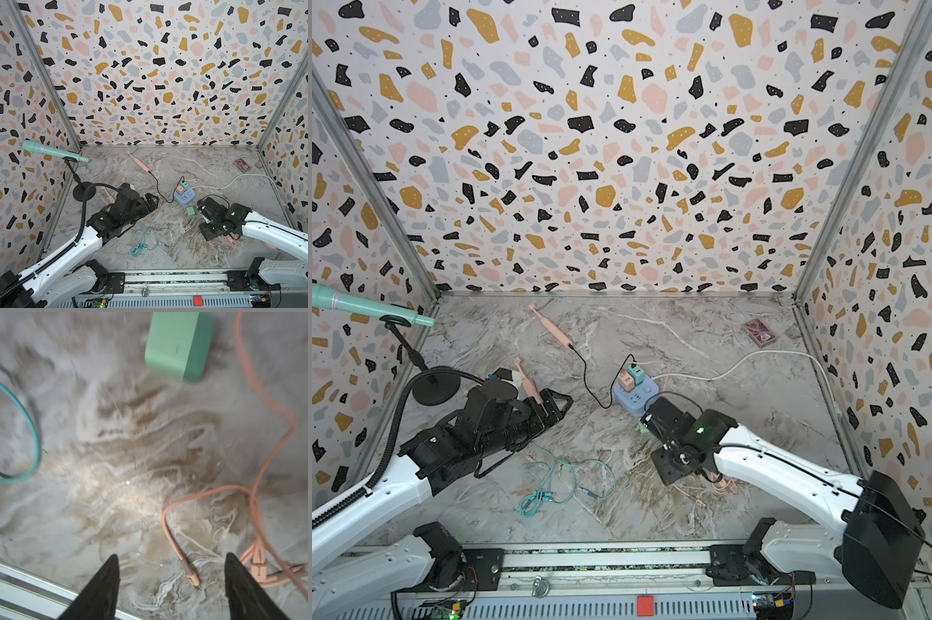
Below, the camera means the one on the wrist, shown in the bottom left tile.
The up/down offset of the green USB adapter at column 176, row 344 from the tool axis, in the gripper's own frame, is 10.5 cm up.
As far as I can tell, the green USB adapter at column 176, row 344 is 12.3 cm from the camera.
